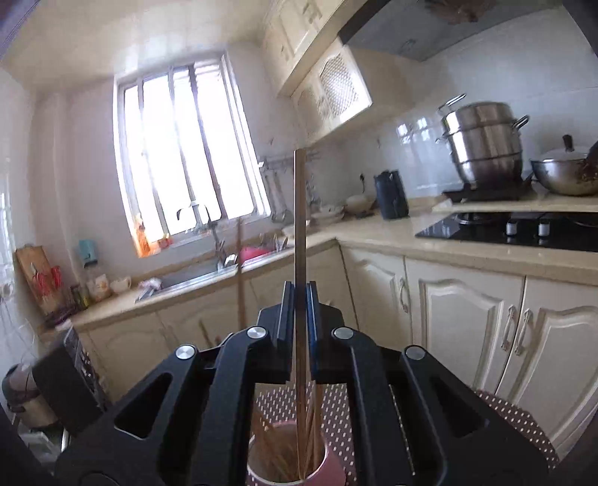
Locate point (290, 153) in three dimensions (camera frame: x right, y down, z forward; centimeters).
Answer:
(-6.8, -53.5, 156.0)

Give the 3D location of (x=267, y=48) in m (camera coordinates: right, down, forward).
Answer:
(-0.245, -1.359, 1.315)

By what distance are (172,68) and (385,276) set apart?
6.655 feet

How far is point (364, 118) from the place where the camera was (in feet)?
3.64

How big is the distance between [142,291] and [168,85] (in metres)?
1.49

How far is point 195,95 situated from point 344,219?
1.43 metres

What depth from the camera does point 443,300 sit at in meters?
0.56

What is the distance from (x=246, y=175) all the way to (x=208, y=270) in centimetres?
70.2

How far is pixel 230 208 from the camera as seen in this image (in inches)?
60.55

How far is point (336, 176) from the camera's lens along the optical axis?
1666 mm

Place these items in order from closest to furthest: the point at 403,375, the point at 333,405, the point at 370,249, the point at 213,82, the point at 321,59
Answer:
the point at 403,375 < the point at 333,405 < the point at 370,249 < the point at 321,59 < the point at 213,82

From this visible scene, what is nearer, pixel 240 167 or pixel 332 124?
pixel 332 124

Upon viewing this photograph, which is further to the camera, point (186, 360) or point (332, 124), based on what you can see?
point (332, 124)

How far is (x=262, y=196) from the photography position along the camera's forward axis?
154.6 centimetres

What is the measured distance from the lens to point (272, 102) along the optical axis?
1.50 metres

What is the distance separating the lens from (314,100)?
129.0 cm

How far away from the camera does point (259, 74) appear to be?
4.772 ft

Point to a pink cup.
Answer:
(329,467)
